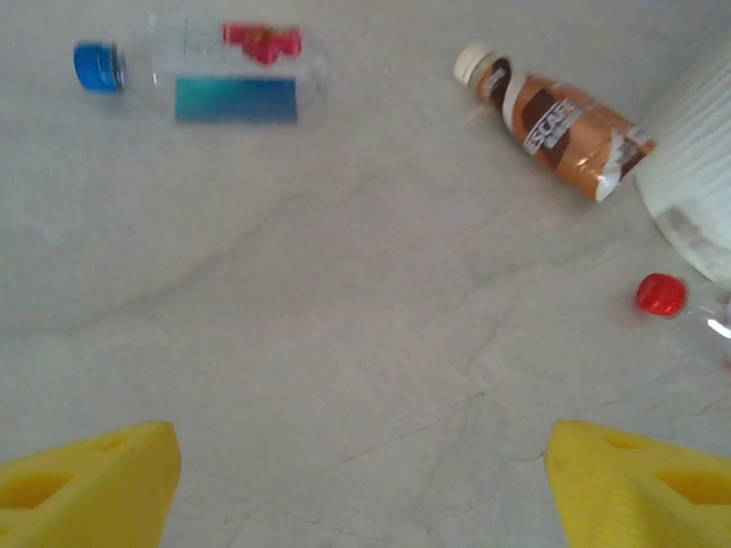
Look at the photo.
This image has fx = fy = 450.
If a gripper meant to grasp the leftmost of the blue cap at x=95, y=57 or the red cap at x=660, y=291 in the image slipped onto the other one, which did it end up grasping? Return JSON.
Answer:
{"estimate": "the red cap"}
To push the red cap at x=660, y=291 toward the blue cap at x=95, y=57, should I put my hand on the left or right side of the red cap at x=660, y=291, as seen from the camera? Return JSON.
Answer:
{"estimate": "right"}
